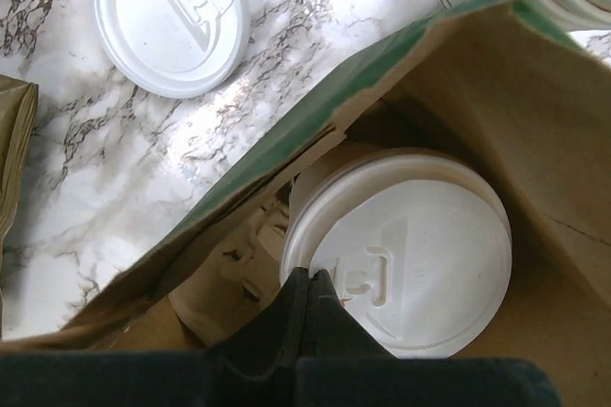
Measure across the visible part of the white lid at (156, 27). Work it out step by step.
Physical size ≈ 9.2 cm
Edges: (98, 27), (249, 27)
Size in the image = 249 − 98 = 151 px
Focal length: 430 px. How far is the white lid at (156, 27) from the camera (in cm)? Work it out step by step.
Distance = focal length × physical size / size in the image = 430 × 9.2 / 151 = 26.2 cm
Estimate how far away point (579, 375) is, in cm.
13.9
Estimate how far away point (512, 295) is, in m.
0.176
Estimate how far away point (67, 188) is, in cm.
31.3
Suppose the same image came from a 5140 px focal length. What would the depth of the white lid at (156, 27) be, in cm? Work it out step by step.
Distance = focal length × physical size / size in the image = 5140 × 9.2 / 151 = 313.2 cm
